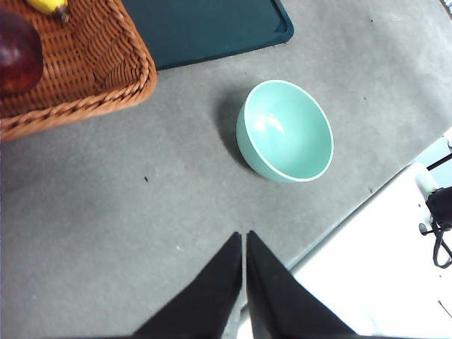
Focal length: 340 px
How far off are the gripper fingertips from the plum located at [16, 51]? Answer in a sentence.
From the end effector fingertips to the plum located at [16, 51] it is 226mm.
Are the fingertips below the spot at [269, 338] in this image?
No.
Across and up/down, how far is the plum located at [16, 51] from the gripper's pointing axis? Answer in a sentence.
The in-plane displacement from the gripper axis to the plum located at [16, 51] amounts to 162mm left and 59mm up.
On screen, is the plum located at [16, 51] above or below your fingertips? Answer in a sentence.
The plum located at [16, 51] appears above the fingertips in the photo.
